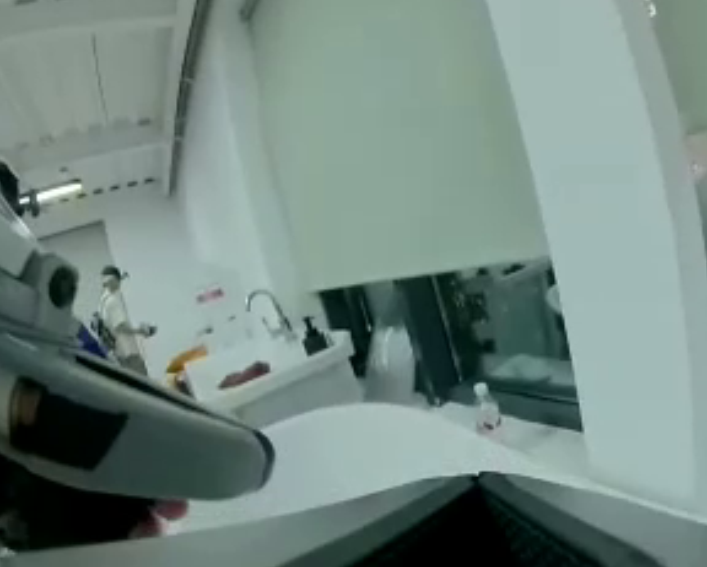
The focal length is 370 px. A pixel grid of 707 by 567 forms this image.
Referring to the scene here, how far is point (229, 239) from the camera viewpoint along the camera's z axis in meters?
2.672

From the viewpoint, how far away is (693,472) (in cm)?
37.1

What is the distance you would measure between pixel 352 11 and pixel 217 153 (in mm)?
1567

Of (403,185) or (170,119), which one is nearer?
(403,185)

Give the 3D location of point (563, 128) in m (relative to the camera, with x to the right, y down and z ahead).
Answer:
(0.287, -0.231, 0.450)

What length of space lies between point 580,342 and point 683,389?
0.181 meters

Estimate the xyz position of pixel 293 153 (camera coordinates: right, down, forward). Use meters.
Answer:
(-0.304, -0.616, 1.797)

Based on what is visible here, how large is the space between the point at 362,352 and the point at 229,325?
5.084 feet

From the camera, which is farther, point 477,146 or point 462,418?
point 462,418

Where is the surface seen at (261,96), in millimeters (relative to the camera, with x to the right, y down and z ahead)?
(-552, -1022, 2035)

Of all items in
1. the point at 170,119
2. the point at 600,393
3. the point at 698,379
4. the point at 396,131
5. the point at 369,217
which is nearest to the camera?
the point at 698,379

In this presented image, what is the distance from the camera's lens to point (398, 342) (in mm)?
1662

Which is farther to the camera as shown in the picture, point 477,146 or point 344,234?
point 344,234

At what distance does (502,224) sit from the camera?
79.9 cm

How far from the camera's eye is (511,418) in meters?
1.092

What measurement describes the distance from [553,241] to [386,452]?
0.754 metres

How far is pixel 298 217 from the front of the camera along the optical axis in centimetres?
193.4

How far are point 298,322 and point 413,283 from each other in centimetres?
90.5

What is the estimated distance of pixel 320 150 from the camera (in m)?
1.533

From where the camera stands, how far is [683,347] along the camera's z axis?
0.359 metres

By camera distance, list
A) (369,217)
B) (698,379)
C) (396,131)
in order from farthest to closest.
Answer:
(369,217), (396,131), (698,379)

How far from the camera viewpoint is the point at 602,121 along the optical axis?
1.294ft

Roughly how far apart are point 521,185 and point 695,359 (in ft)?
1.622
